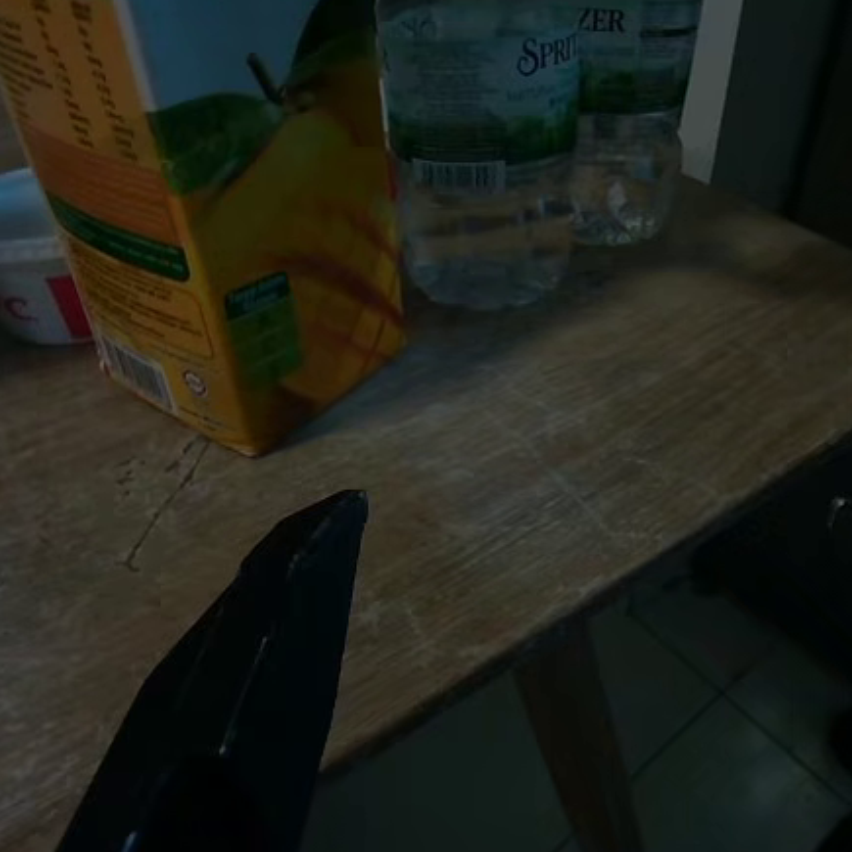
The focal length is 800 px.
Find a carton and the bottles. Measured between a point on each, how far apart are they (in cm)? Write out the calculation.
Carton: at (204, 185), depth ~ 21.2 cm
Bottles: at (478, 143), depth ~ 29.3 cm
Difference across the image ~ 7.5 cm
Depth difference = 29.3 - 21.2 = 8.1 cm
Distance = sqrt(difference across the image**2 + depth difference**2) = sqrt(7.5**2 + 8.1**2) = 11.0 cm
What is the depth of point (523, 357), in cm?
31.5
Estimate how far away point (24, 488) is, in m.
0.252
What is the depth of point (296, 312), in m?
0.256
